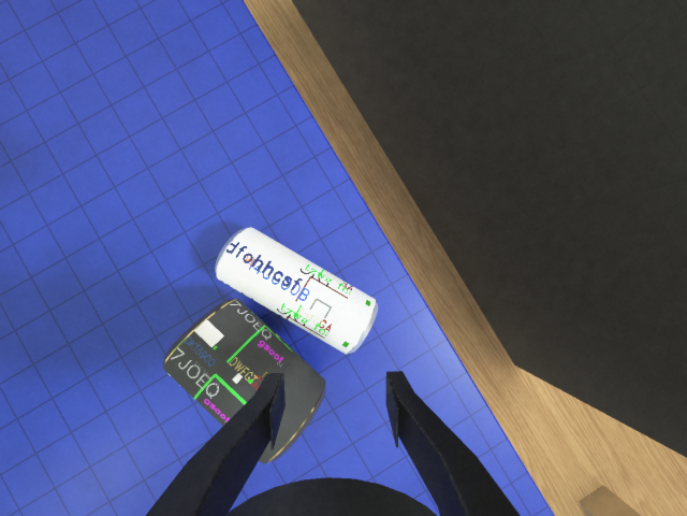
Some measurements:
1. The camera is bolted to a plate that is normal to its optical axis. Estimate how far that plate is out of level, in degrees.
3 deg.
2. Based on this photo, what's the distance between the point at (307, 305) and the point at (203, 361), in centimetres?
8.1 cm.
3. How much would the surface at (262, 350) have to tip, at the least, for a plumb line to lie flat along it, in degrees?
36 deg.
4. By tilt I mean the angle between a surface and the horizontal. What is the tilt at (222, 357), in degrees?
20 deg.
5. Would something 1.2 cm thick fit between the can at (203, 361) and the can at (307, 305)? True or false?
False.
